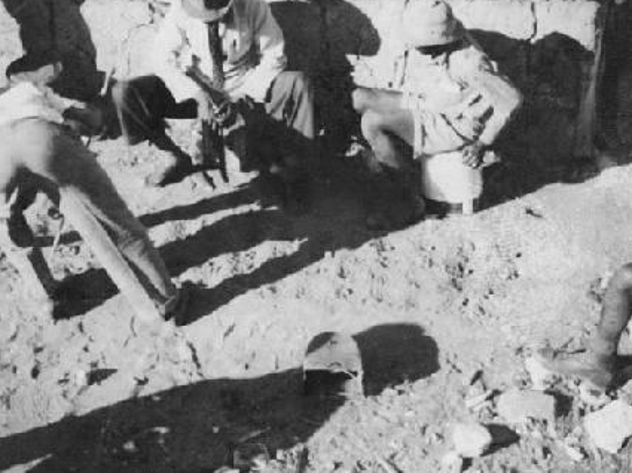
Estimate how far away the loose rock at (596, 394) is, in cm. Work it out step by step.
Edge pixels: (579, 396), (610, 396)
Physical size ≈ 16.2 cm
Size in the image = 610 − 579 = 31 px
Focal length ≈ 730 px
Distance = focal length × physical size / size in the image = 730 × 16.2 / 31 = 381.5 cm
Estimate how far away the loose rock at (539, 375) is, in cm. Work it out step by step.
Edge pixels: (536, 356), (536, 389)
Physical size ≈ 17.9 cm
Size in the image = 389 − 356 = 33 px
Distance = focal length × physical size / size in the image = 730 × 17.9 / 33 = 396.0 cm
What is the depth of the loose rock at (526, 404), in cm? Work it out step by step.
Edge pixels: (496, 406), (556, 406)
Physical size ≈ 30.7 cm
Size in the image = 556 − 496 = 60 px
Distance = focal length × physical size / size in the image = 730 × 30.7 / 60 = 373.5 cm
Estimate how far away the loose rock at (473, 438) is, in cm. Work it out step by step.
Edge pixels: (450, 440), (492, 440)
Physical size ≈ 20.7 cm
Size in the image = 492 − 450 = 42 px
Distance = focal length × physical size / size in the image = 730 × 20.7 / 42 = 359.8 cm
